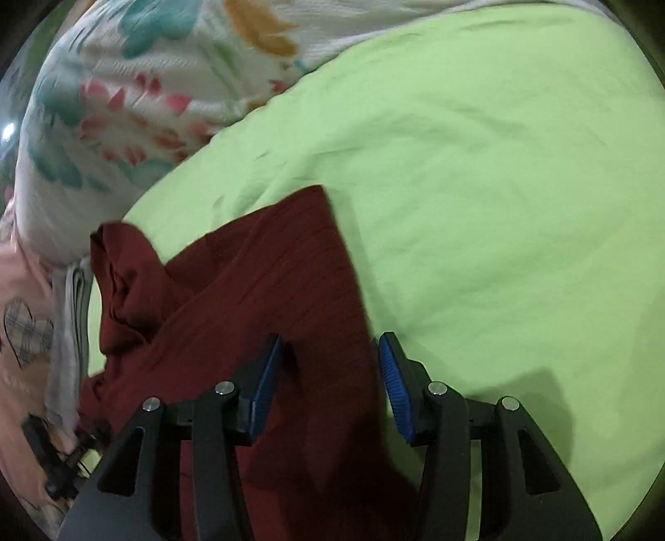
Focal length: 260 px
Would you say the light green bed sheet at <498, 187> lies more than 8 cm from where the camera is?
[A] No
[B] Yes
[B] Yes
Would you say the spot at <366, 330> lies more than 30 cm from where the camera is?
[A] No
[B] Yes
[A] No
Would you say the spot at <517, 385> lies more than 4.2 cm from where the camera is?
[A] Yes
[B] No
[A] Yes
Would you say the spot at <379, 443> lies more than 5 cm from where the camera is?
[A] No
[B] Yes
[B] Yes
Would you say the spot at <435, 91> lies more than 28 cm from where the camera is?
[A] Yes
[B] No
[B] No
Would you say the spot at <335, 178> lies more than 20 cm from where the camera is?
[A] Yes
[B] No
[B] No
